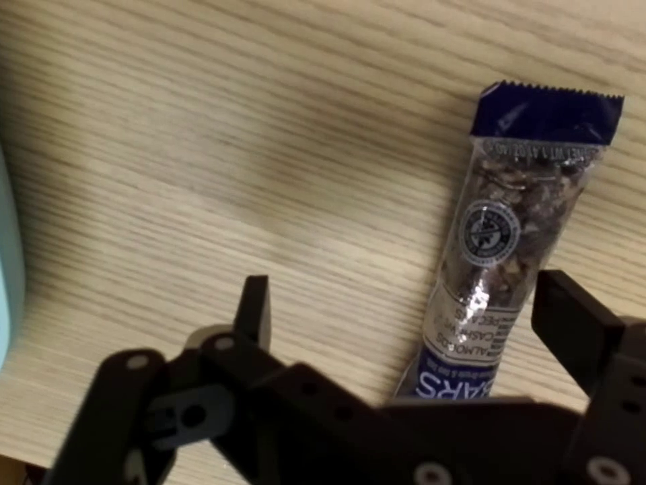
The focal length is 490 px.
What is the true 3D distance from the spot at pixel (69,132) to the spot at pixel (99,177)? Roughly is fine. About 18 mm
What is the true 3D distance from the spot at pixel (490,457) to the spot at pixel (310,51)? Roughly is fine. About 121 mm
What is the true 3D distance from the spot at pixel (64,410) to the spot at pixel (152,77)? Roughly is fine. About 157 mm
